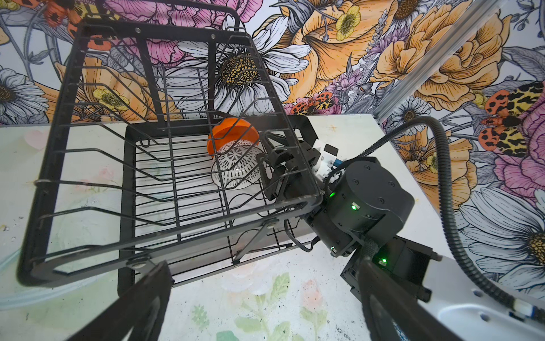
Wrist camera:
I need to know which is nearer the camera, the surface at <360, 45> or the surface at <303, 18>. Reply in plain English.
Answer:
The surface at <303, 18> is in front.
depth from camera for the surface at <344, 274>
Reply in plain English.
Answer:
I'd estimate 0.236 meters.
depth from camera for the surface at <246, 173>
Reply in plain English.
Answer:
It's about 0.425 meters away.
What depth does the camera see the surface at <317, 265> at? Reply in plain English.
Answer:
The depth is 0.392 meters.
